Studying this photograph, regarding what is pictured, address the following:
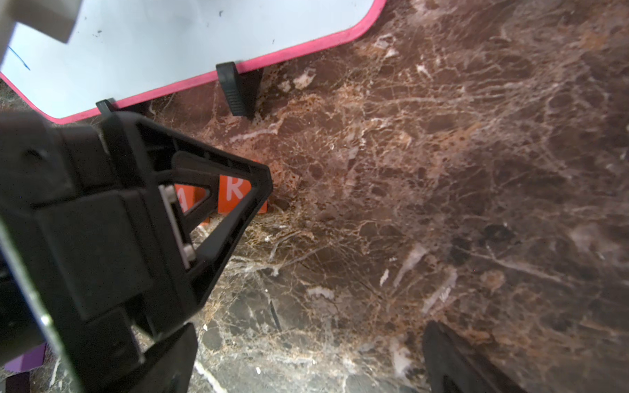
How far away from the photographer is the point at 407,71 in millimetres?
141

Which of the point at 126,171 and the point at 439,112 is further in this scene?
the point at 439,112

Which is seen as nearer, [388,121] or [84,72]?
[388,121]

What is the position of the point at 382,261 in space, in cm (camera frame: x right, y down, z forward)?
(3.5, 3.2, 12.3)

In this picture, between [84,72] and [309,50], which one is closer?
[309,50]

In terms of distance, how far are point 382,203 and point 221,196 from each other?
0.331 feet

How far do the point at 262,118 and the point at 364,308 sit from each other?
0.14m

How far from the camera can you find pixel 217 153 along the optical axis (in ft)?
0.33

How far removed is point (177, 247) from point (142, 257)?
0.035ft

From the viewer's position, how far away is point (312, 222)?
0.14 meters

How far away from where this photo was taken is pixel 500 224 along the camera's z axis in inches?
4.32

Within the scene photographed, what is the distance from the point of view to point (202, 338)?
0.496 ft

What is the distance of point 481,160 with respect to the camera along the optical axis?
118mm

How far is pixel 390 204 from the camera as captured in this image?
0.13 meters

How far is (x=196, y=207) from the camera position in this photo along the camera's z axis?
149mm

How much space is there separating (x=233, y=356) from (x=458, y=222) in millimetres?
147

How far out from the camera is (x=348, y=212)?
0.14 m

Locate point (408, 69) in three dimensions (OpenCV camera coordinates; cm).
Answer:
(5.5, -6.9, 14.1)

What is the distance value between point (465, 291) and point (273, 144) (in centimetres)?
13.6

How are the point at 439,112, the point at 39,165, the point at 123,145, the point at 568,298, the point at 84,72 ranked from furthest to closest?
the point at 84,72
the point at 439,112
the point at 568,298
the point at 123,145
the point at 39,165

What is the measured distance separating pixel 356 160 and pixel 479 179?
0.06 m

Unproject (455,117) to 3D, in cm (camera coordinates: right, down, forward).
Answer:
(7.3, -3.8, 12.7)

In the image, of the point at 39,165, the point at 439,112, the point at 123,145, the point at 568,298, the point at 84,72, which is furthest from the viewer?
the point at 84,72
